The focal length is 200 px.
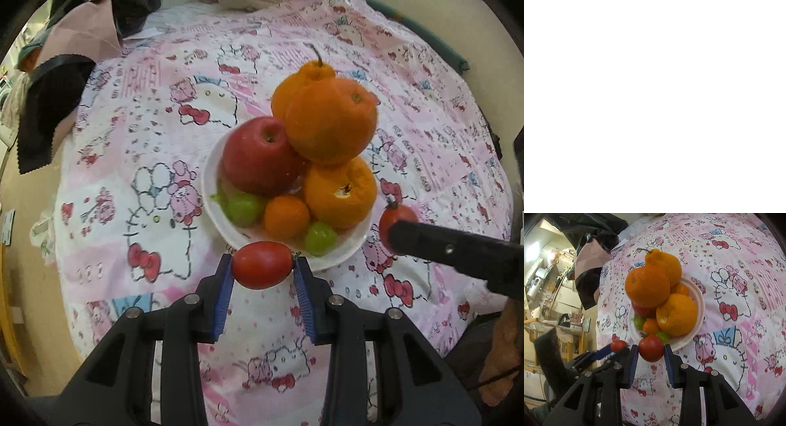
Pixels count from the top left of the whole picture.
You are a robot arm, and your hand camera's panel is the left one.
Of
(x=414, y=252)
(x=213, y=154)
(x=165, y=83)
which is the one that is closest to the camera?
(x=414, y=252)

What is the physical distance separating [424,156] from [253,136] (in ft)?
1.06

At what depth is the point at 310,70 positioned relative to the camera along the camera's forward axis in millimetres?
164

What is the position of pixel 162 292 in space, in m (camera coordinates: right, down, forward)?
(-0.097, 0.079, 0.165)

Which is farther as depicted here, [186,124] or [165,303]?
[186,124]

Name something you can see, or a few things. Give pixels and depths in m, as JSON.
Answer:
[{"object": "pink cartoon-print desk cloth", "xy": [137, 137], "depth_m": 0.227}, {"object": "oval red tomato", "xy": [262, 264], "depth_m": 0.105}]

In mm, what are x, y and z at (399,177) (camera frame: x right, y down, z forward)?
(213, -51, 261)

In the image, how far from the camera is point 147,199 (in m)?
0.20

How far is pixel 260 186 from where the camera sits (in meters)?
0.19

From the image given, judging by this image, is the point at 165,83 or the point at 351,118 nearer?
the point at 351,118

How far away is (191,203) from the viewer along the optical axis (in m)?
0.20

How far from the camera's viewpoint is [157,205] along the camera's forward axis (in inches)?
7.84

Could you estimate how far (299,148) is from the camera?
0.516ft

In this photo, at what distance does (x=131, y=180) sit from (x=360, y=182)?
254mm

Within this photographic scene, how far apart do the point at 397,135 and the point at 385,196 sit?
14.2cm

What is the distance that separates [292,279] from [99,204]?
0.792 feet

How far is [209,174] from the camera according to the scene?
20.4cm

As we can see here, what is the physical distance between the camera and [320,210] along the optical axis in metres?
0.18
